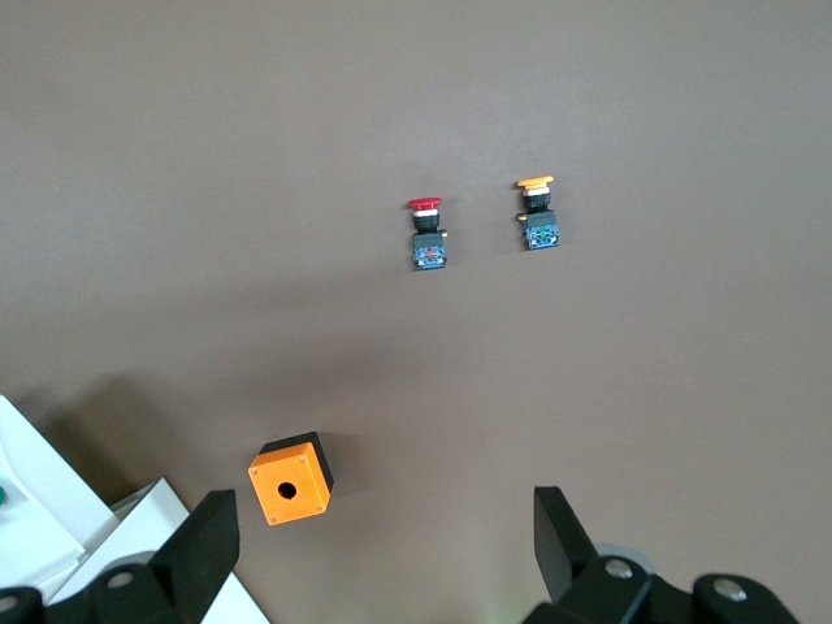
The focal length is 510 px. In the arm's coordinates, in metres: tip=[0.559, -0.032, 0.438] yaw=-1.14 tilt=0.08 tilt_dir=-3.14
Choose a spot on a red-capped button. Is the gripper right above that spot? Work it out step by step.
Red-capped button: pixel (429, 202)
Spot straight below the gripper: (418, 294)
Gap right in the picture ≈ 0.014 m
Gap up in the picture ≈ 0.106 m
Picture right, in the arm's axes = (cos(yaw), sin(yaw)) = (cos(-1.14), sin(-1.14)) = (0.418, -0.909)
Picture up, in the arm's axes = (-sin(yaw), cos(yaw)) = (0.909, 0.418)
Move = gap right × picture right + gap up × picture up = 0.014 × (0.418, -0.909) + 0.106 × (0.909, 0.418) = (0.102, 0.032) m
New position = tip + move = (0.559, -0.032) + (0.102, 0.032) = (0.661, 0.000) m
Distance to move = √(0.102² + 0.032²) = 0.107 m
Lined up (within 0.02 m)? 0.107 ≥ 0.02, so no
